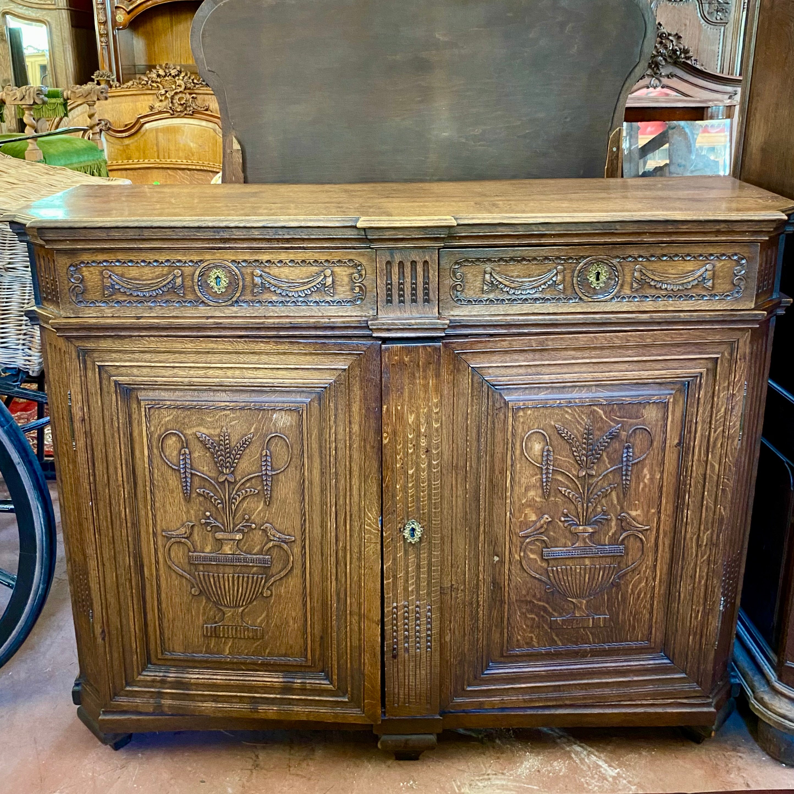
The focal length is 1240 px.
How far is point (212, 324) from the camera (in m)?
2.168
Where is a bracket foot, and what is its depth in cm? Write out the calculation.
Location: (407, 745)
Edges: (378, 746), (435, 744)
Span in pixels = √((435 - 378)² + (746 - 744)²) = 57 px
Real span ≈ 11.0 cm
Distance from the camera = focal length · real span / span in pixels = 1240 · 11.0 / 57 = 239.3 cm
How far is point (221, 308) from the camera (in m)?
2.164
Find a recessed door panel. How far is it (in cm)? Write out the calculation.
Location: (242, 523)
Edges: (214, 342), (267, 711)
Span in pixels = √((267 - 214)² + (711 - 342)²) = 373 px
Real span ≈ 68.5 cm
Distance from the camera = focal length · real span / span in pixels = 1240 · 68.5 / 373 = 227.7 cm
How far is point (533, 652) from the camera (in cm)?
235.9
